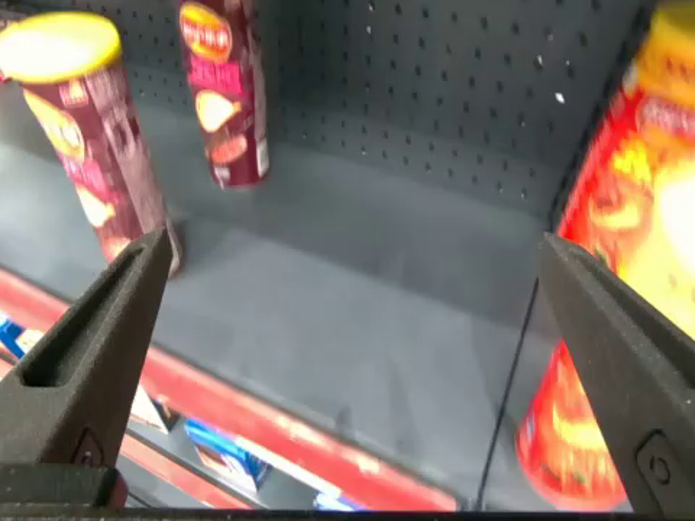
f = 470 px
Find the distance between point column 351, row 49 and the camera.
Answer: Approximately 44.5 centimeters
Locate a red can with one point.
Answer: column 563, row 427
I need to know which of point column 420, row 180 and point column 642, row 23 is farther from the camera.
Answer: Point column 420, row 180
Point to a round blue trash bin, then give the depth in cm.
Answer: Not found
